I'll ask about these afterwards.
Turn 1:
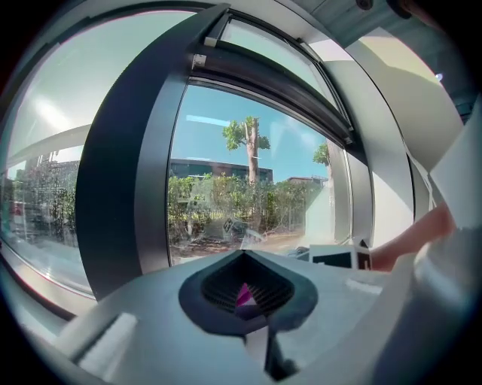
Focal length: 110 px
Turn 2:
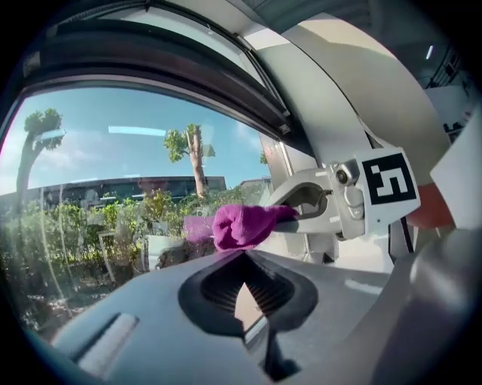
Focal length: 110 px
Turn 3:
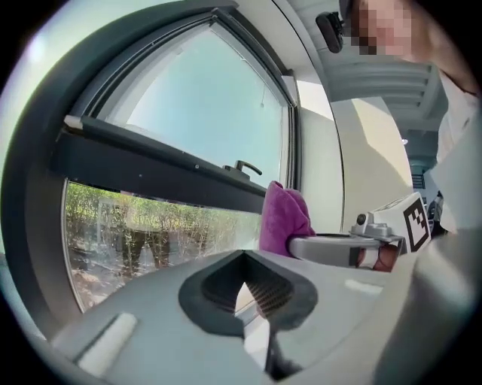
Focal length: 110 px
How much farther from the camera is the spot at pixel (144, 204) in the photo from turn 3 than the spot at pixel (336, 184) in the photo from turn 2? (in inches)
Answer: 4.9 in.
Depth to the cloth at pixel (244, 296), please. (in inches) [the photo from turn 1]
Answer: About 6.7 in.
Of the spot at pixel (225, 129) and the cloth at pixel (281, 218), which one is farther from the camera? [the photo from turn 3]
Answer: The spot at pixel (225, 129).
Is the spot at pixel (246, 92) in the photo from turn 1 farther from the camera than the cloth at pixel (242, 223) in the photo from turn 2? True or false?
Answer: True.
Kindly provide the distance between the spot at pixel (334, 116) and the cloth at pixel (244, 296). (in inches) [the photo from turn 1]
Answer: About 29.9 in.
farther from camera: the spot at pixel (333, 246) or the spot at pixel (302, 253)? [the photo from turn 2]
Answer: The spot at pixel (302, 253).
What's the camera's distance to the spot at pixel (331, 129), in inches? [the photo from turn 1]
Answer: About 18.0 in.
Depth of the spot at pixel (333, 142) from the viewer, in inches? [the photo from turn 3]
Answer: About 21.8 in.
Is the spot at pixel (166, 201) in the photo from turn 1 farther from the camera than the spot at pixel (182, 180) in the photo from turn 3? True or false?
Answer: False.
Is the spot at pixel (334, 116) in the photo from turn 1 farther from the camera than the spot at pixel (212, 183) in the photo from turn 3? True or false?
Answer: True.
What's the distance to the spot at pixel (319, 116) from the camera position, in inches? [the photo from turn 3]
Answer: About 24.3 in.
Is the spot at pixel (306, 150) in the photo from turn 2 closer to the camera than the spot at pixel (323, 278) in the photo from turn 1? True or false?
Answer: False.
